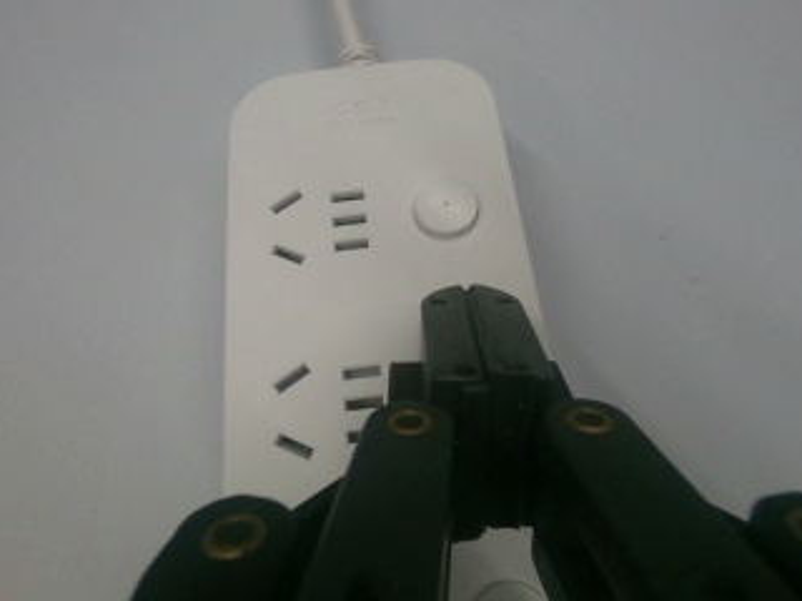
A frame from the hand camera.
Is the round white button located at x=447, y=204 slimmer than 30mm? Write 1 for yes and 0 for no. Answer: 1
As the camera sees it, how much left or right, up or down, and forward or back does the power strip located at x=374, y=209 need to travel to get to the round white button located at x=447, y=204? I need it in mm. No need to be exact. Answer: right by 16mm; up by 1mm; back by 1mm
